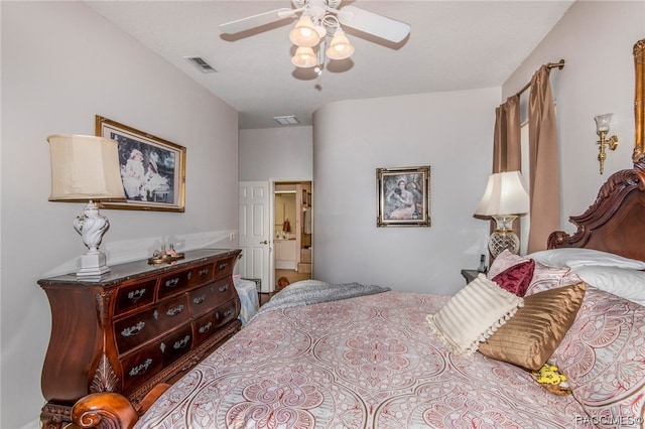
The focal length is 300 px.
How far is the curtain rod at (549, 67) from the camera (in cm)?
226.6
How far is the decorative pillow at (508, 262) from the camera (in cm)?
185.2
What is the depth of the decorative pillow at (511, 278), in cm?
153.4
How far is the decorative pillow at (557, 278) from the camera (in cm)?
138.1
